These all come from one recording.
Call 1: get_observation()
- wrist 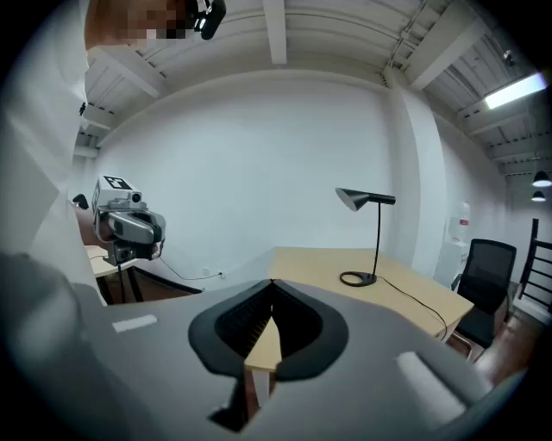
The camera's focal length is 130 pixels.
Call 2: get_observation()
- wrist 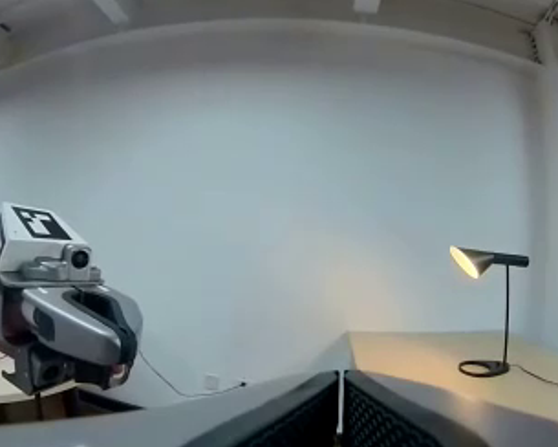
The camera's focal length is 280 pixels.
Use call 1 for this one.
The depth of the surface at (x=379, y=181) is 1002 millimeters.
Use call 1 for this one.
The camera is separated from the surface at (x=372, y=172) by 1004 millimeters.
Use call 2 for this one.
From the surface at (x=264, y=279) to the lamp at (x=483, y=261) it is 1062 millimeters.
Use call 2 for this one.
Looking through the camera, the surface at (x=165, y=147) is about 1658 millimeters away.
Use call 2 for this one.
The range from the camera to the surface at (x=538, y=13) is 1095 millimeters.
